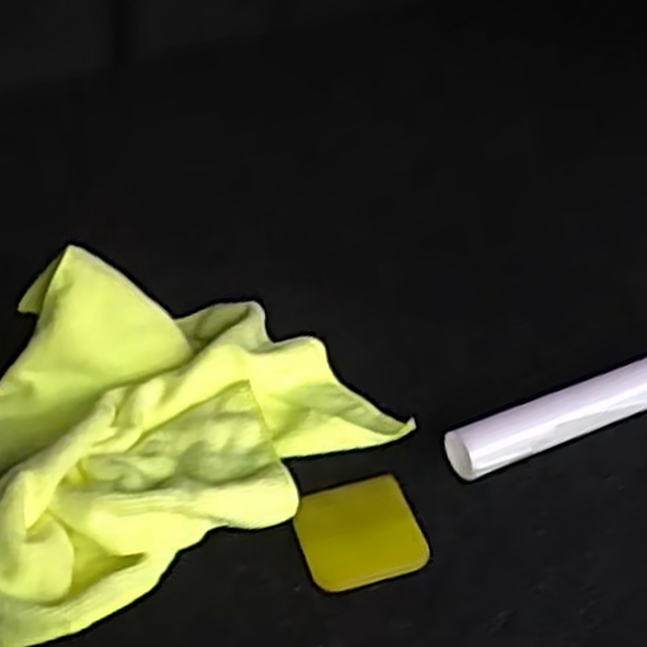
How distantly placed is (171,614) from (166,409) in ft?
0.48

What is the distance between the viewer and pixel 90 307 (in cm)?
64.4

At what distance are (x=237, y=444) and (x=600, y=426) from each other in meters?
0.22

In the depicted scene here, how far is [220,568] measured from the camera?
1.759 feet

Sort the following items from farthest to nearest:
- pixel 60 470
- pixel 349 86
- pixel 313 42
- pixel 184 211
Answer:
pixel 349 86 → pixel 313 42 → pixel 184 211 → pixel 60 470

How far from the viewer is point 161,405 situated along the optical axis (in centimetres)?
61.7

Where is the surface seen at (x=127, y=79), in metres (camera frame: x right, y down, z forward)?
(-0.232, -0.290, 1.173)

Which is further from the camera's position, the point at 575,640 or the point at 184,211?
the point at 184,211

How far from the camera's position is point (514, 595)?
513 millimetres

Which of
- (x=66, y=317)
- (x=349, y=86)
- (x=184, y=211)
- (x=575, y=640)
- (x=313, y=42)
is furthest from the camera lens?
(x=349, y=86)

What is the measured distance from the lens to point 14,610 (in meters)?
0.48

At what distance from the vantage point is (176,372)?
0.64 meters

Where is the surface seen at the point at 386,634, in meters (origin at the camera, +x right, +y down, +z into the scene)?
(0.032, 0.157, 0.498)

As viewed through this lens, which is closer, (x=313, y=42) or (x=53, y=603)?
(x=53, y=603)

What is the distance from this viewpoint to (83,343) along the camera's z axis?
0.64m

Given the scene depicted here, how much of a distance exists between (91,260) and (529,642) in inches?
14.79

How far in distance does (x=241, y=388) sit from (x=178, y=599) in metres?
0.15

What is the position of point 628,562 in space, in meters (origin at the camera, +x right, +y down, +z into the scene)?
(0.162, 0.127, 0.523)

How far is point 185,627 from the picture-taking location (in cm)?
50.1

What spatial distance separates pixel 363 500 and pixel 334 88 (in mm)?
933

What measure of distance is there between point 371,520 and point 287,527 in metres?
0.05

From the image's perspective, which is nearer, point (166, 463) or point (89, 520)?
point (89, 520)

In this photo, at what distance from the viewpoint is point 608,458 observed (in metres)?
0.59
